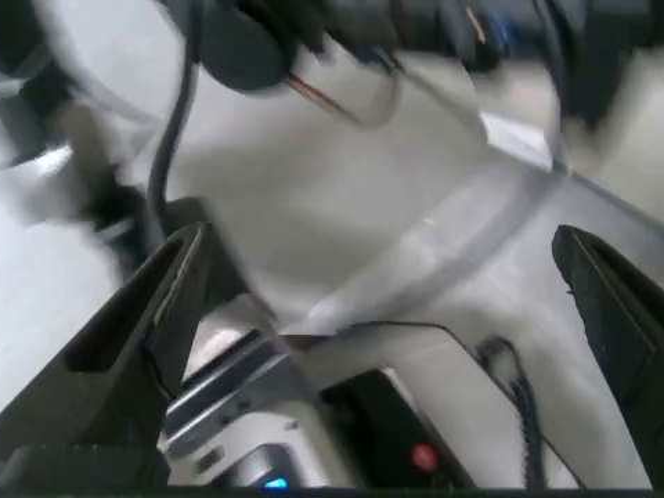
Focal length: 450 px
the pale floor at (370, 180) z distance from camera: 33.8 inches
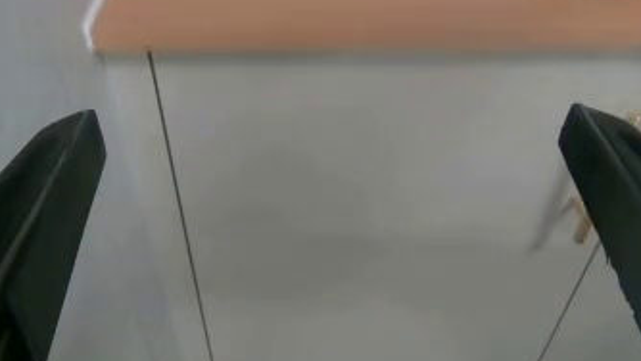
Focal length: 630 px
the spot at (112, 252) z distance from camera: 18.2 inches
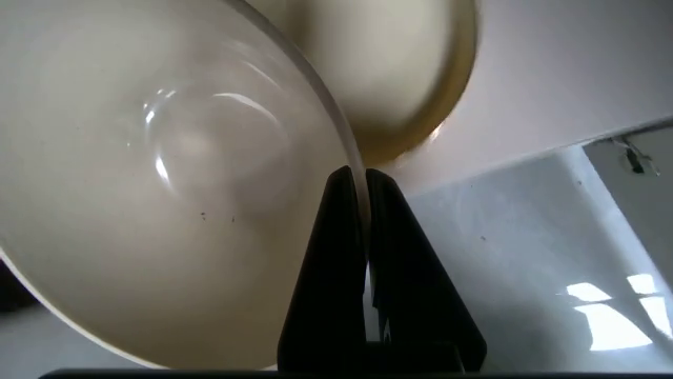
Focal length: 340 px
the spot at (262, 293) z distance from camera: 6.6 inches
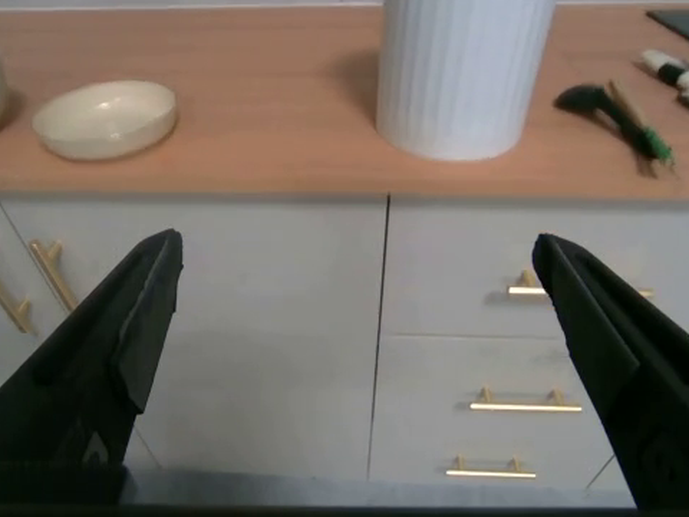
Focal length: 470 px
the white ribbed holder at (464, 72) z distance from camera: 15.4 inches
